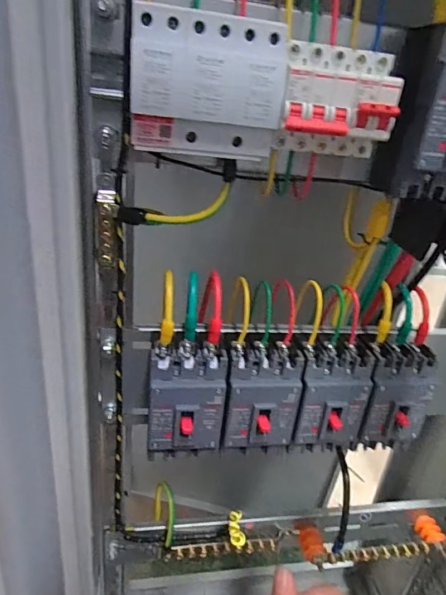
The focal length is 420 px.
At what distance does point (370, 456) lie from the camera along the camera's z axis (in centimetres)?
122.8

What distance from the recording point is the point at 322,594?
370 millimetres

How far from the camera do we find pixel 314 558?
1.993 feet

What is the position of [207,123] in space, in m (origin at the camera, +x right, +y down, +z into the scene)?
(-0.012, -0.133, 0.323)

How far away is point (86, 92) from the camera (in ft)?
1.139

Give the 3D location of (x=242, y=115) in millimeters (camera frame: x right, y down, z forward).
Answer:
(15, -135, 313)

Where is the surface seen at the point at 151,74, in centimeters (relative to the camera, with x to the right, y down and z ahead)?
(-4.9, -15.2, 28.8)

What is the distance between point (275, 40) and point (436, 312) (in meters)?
0.586

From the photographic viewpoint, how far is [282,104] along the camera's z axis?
31.2cm

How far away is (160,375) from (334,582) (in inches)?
33.64

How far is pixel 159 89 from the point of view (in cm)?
29.3

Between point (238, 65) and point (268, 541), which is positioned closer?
point (238, 65)

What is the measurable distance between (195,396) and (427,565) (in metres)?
0.650

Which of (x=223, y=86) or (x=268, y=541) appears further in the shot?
(x=268, y=541)

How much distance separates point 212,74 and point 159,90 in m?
0.040

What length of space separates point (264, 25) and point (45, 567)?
40.3 cm

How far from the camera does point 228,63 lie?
0.299m

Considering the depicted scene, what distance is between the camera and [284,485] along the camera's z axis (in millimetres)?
1005

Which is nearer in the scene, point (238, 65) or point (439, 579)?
point (238, 65)

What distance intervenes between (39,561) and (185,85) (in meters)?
0.332

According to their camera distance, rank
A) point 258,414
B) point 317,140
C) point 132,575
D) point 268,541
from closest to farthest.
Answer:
point 317,140 < point 258,414 < point 268,541 < point 132,575

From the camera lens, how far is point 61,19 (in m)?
0.161

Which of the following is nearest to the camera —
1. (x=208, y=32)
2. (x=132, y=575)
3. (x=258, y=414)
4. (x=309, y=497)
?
(x=208, y=32)
